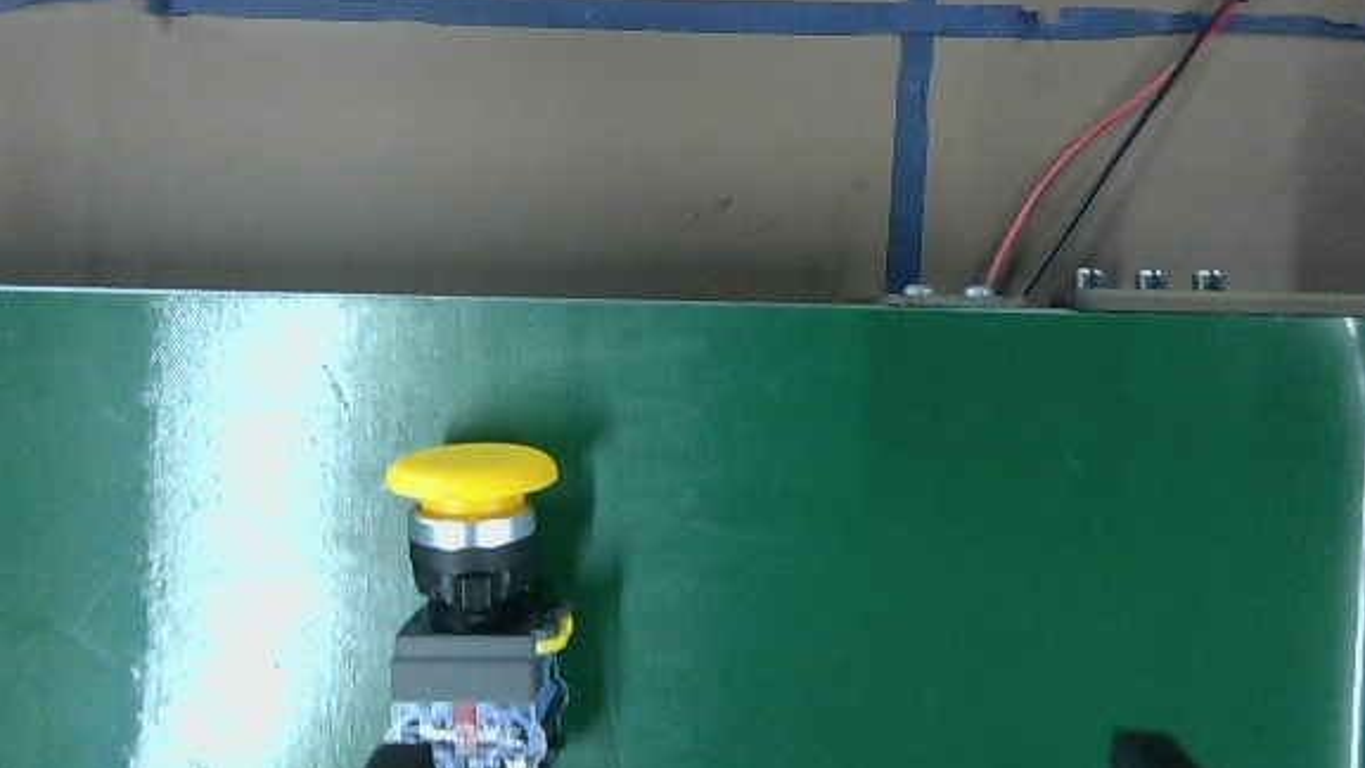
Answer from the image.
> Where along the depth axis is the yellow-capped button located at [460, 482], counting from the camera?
roughly 25.2 cm
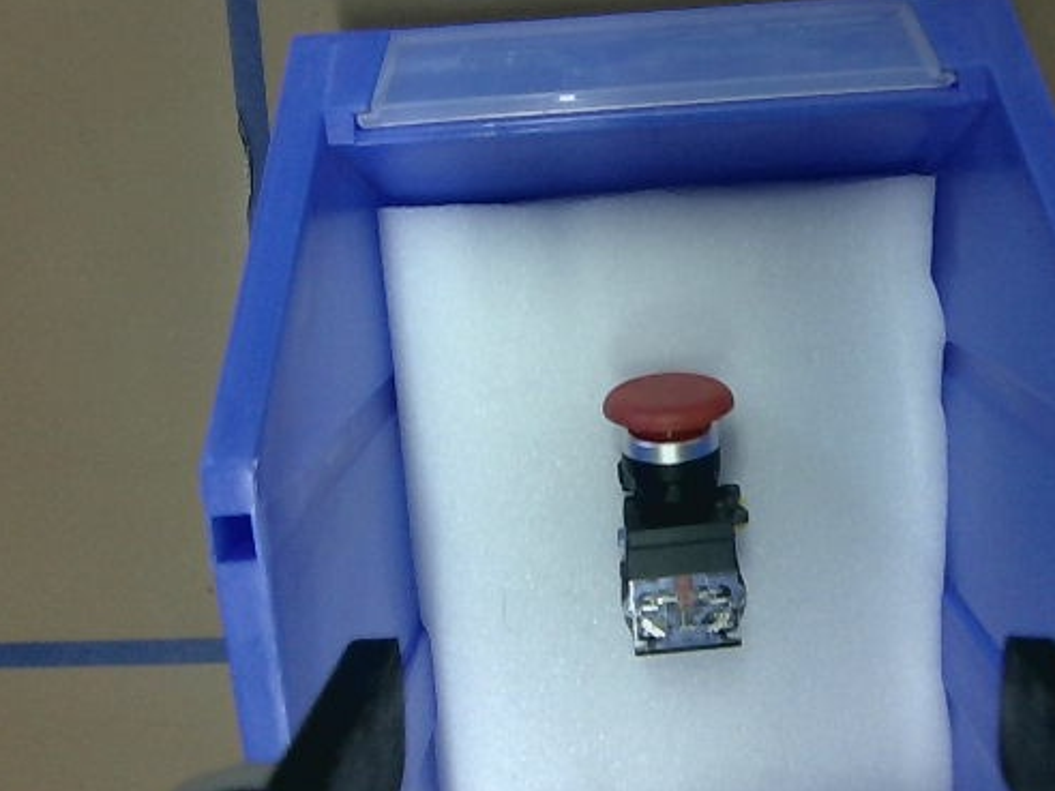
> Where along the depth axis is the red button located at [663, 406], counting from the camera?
roughly 27.7 cm
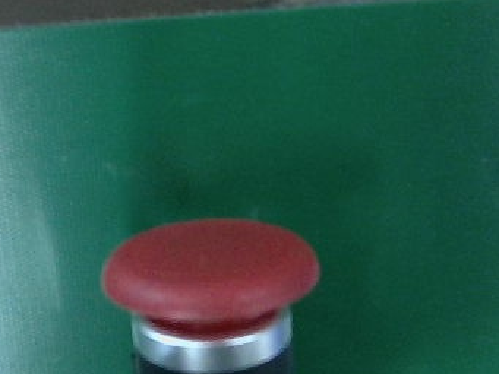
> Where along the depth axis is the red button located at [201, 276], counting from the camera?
roughly 12.8 cm
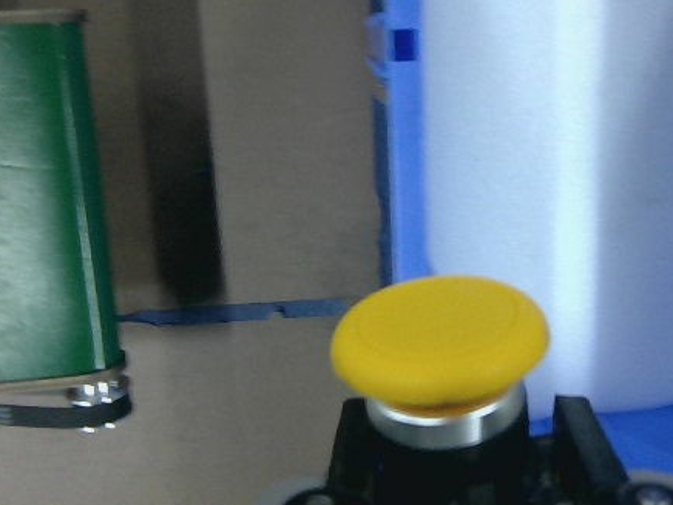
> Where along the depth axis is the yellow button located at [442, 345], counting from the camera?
roughly 14.3 cm
